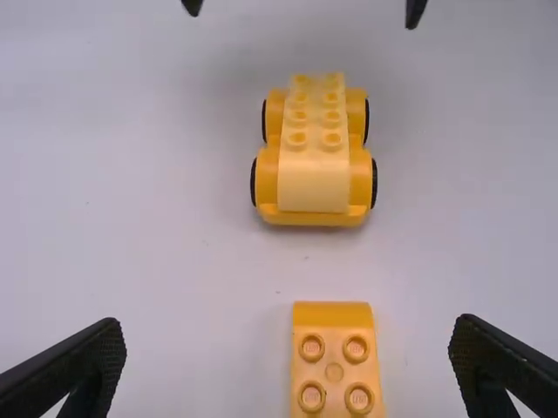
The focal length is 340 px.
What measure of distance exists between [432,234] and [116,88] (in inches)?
9.66

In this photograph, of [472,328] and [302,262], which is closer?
[472,328]

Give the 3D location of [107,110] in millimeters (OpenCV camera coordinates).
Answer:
(-128, -73, 243)

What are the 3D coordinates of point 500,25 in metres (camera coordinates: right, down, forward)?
(0.176, -0.154, 0.277)

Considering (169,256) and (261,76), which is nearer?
(169,256)

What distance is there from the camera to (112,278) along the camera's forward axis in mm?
167

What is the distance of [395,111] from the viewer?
0.225 metres

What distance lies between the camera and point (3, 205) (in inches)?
7.79

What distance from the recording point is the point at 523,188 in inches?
7.26

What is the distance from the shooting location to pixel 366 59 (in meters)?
0.260

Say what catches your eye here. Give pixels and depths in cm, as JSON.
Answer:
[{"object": "car", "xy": [314, 166], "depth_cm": 15.0}, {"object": "block", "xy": [336, 360], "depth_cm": 12.1}]

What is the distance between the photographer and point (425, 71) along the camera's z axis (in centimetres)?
24.8

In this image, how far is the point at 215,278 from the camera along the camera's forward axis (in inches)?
6.46

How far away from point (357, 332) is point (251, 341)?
48 millimetres

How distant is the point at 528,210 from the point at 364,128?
3.78 inches

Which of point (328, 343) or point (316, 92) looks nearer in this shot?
point (328, 343)

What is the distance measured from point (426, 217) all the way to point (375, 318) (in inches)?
2.46

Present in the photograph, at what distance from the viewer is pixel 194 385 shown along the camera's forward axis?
13.7 centimetres
